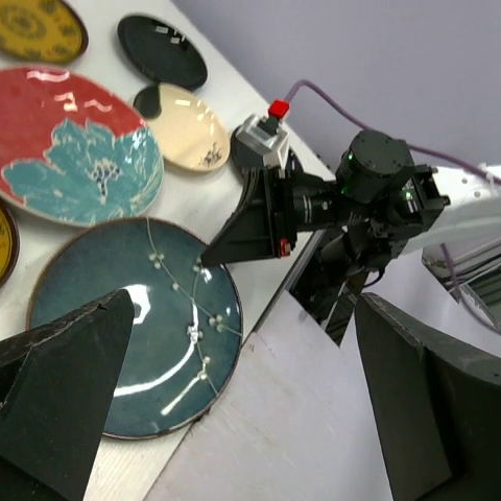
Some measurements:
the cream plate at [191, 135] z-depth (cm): 60.8
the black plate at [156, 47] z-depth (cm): 64.4
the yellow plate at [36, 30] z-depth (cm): 51.9
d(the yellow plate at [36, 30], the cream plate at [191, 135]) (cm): 23.4
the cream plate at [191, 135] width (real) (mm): 121
